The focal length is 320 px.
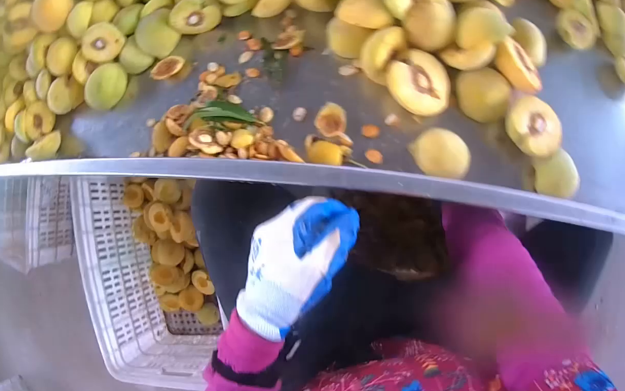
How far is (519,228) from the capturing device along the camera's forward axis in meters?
0.442

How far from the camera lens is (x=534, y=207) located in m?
0.280

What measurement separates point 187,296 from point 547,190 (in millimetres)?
822

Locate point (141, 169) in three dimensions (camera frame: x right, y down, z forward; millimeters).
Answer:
(-203, -36, 337)

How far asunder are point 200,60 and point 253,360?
0.378 m

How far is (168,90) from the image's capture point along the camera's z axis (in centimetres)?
40.1

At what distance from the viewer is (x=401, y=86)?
0.304m

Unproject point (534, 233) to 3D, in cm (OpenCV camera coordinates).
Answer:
(37.3, 5.2, 43.2)

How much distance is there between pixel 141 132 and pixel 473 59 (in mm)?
432

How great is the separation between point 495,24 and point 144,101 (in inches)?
18.42

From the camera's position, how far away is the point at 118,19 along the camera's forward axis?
365mm

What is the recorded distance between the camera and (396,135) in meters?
0.344

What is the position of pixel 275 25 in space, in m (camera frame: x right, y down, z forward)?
(-0.048, -0.228, 0.377)

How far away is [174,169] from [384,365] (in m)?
0.302

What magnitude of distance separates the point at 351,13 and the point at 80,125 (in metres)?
0.446

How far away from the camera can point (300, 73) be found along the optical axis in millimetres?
364

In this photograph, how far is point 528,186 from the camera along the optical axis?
1.105 ft

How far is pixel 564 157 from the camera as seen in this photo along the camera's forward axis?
0.286 meters
